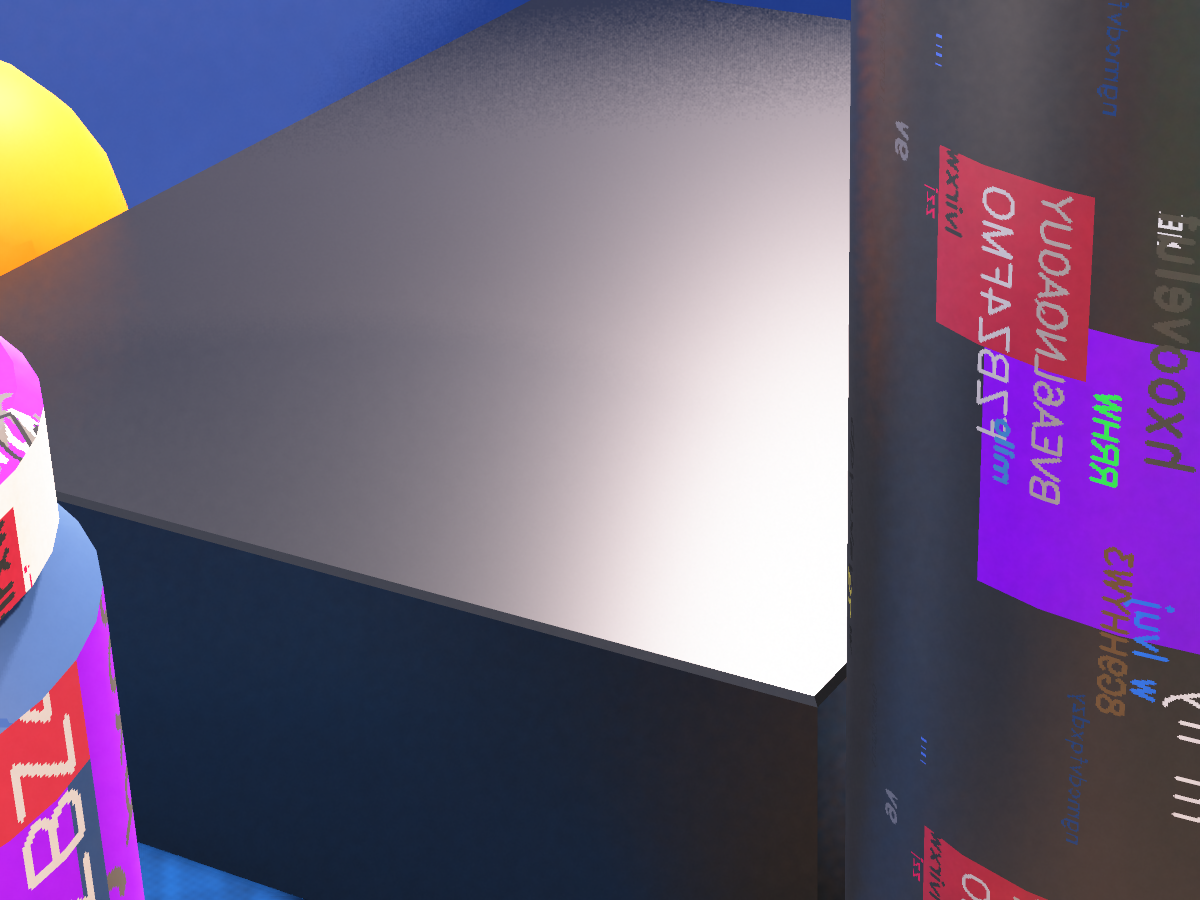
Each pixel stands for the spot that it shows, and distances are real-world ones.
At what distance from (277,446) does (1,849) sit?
139 millimetres

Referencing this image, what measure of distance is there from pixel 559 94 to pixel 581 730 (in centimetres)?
18.9

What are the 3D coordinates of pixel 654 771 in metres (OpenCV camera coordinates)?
(0.006, 0.037, 0.316)

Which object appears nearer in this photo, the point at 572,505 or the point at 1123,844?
the point at 1123,844

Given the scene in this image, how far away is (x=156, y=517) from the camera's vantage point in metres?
0.343

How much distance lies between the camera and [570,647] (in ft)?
1.033

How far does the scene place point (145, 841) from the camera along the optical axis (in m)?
0.369

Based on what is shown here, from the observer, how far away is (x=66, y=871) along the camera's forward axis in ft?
0.770

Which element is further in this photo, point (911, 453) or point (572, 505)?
point (572, 505)

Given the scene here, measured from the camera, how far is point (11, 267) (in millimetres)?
428

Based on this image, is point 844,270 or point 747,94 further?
point 747,94

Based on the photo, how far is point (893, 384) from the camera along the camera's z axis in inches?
9.46

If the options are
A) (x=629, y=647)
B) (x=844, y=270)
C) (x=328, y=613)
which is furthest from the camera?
(x=844, y=270)

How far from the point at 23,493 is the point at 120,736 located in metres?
0.032

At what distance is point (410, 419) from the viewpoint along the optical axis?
1.202 ft

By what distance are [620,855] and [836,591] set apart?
4.1 cm

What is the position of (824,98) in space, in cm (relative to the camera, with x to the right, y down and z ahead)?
(3.9, -6.1, 47.6)

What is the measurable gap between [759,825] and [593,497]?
5.3cm

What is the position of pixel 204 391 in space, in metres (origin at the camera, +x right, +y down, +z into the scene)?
(-0.055, -0.008, 0.377)

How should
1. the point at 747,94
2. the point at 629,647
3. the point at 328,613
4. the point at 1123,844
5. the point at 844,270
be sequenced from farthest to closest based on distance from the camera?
1. the point at 747,94
2. the point at 844,270
3. the point at 328,613
4. the point at 629,647
5. the point at 1123,844

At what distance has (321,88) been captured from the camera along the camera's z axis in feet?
2.200

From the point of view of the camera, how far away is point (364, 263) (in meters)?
0.416

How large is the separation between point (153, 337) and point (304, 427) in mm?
40
